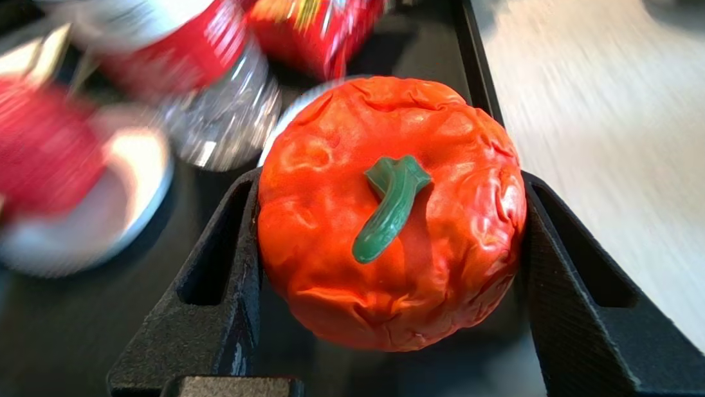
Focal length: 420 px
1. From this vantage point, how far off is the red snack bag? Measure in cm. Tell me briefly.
I'd say 25.4 cm.
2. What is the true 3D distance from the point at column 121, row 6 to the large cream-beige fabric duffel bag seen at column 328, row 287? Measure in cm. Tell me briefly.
I can't tell, because I don't see any large cream-beige fabric duffel bag.
